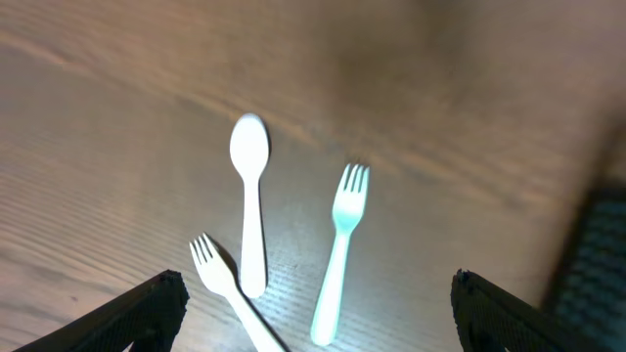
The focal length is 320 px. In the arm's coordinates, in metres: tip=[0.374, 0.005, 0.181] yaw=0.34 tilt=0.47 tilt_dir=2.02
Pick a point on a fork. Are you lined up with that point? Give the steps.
Fork: at (348, 205)
Spot straight below the gripper: (326, 216)
Gap right in the image: about 0.019 m
Gap up in the image: about 0.010 m
Image right, in the arm's axes = (cos(yaw), sin(yaw)) = (cos(0.34), sin(0.34)) = (0.943, 0.333)
Image up, in the arm's axes = (-sin(yaw), cos(yaw)) = (-0.333, 0.943)
Move = gap right * image right + gap up * image up = 0.019 * (0.943, 0.333) + 0.010 * (-0.333, 0.943) = (0.015, 0.016) m
Target = tip + move = (0.374, 0.005) + (0.015, 0.016) = (0.389, 0.021) m
Distance to move = sqrt(0.015^2 + 0.016^2) = 0.022 m
Lined up (within 0.02 m)? 0.022 >= 0.02, so no
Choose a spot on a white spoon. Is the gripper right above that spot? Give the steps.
White spoon: at (248, 138)
Spot straight below the gripper: (326, 216)
Gap right in the image: about -0.068 m
Gap up in the image: about 0.069 m
Image right, in the arm's axes = (cos(yaw), sin(yaw)) = (cos(0.34), sin(0.34)) = (0.943, 0.333)
Image up, in the arm's axes = (-sin(yaw), cos(yaw)) = (-0.333, 0.943)
Move = gap right * image right + gap up * image up = -0.068 * (0.943, 0.333) + 0.069 * (-0.333, 0.943) = (-0.087, 0.042) m
Target = tip + move = (0.374, 0.005) + (-0.087, 0.042) = (0.287, 0.047) m
Distance to move = sqrt((-0.087)^2 + 0.042^2) = 0.097 m
Lined up (within 0.02 m)? 0.097 >= 0.02, so no
